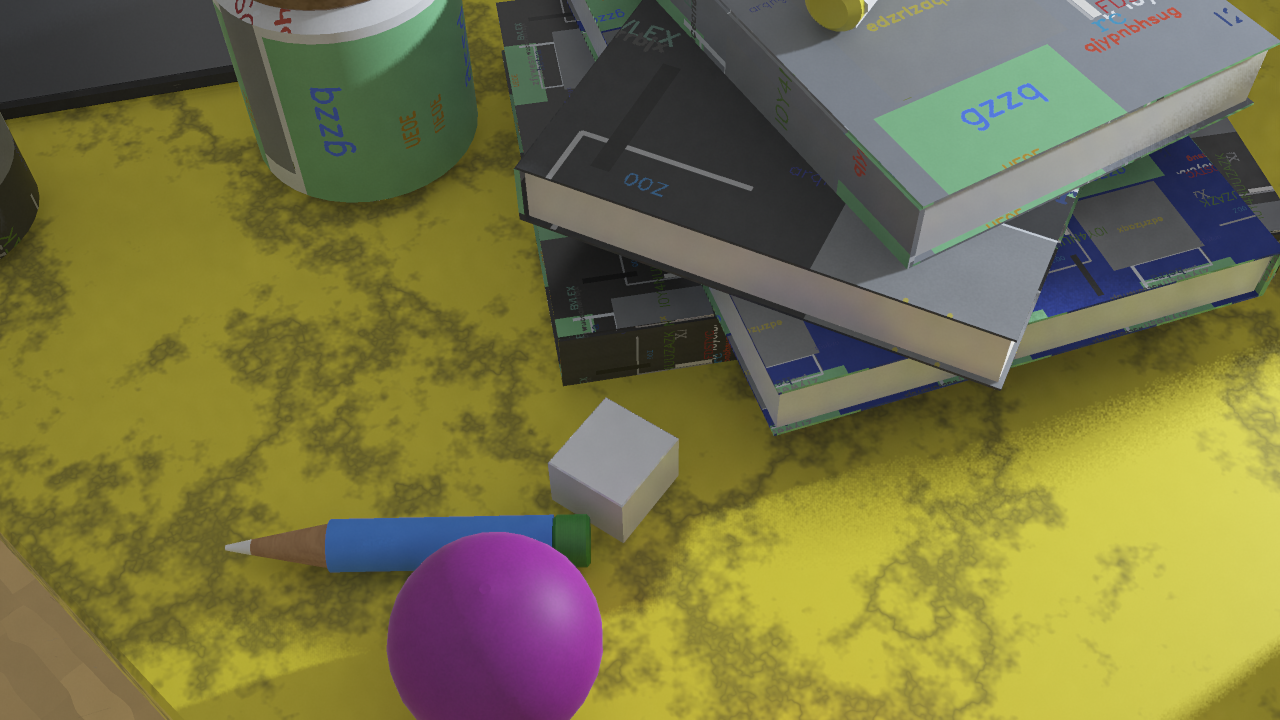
Input: 2 centimetres of clearance, enough for the block located at column 614, row 469?
Output: No
Input: I'd like the distance from the camera to the marker located at column 412, row 540.
Output: Roughly 39.8 centimetres
Input: Nearer to camera: the block located at column 614, row 469, or the ball located at column 495, row 632?
Output: The ball
Input: Say how far the block located at column 614, row 469 is from the marker located at column 412, row 540.
Output: Roughly 6.2 centimetres
